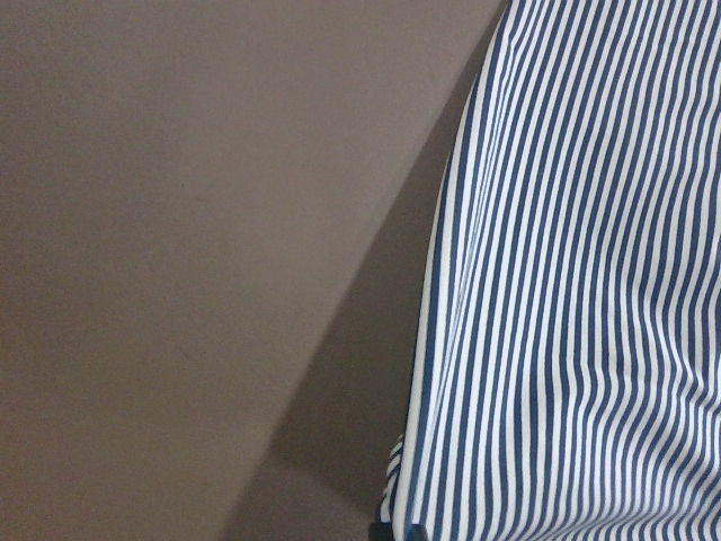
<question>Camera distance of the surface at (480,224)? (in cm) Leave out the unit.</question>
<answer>23.3</answer>
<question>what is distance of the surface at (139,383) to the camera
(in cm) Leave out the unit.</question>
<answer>21.3</answer>
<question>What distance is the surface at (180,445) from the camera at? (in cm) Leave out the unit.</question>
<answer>21.2</answer>
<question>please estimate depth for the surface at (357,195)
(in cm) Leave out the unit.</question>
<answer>23.7</answer>
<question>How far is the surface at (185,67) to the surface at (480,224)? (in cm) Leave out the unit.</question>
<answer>14.9</answer>
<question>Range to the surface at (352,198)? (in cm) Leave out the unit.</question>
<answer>23.6</answer>
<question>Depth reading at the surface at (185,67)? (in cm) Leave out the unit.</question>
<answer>23.3</answer>
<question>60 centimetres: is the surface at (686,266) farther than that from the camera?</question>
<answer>no</answer>
